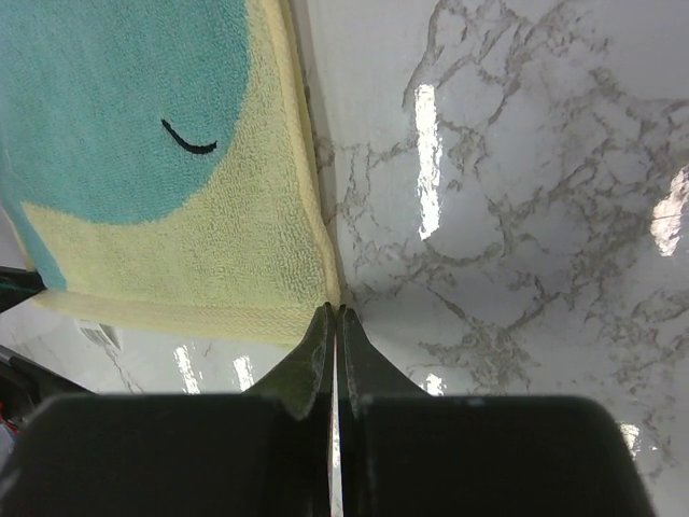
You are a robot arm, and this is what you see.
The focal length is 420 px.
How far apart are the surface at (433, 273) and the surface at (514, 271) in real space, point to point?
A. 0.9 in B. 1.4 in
A.
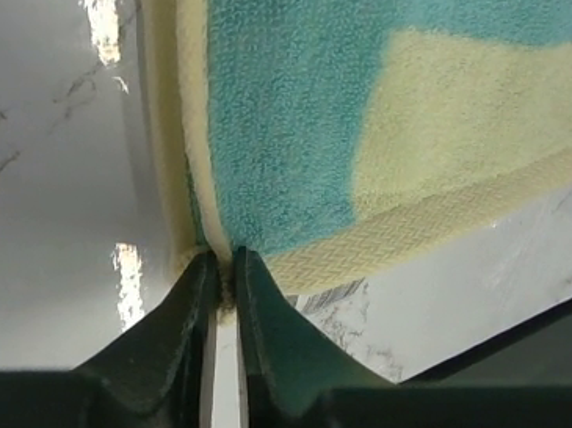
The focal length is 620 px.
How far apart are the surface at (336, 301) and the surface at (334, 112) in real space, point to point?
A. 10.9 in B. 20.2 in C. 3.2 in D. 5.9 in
C.
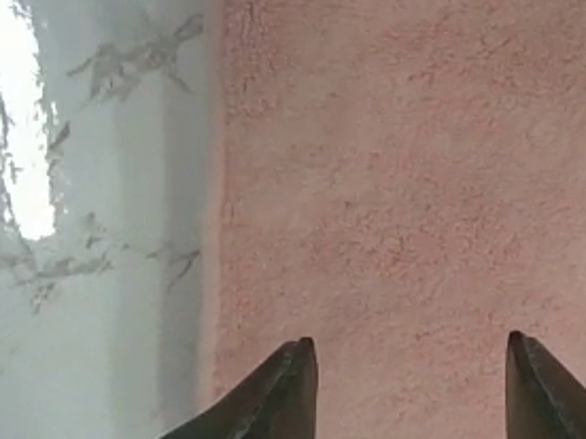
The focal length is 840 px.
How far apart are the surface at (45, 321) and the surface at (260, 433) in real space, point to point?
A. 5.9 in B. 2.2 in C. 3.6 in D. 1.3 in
A.
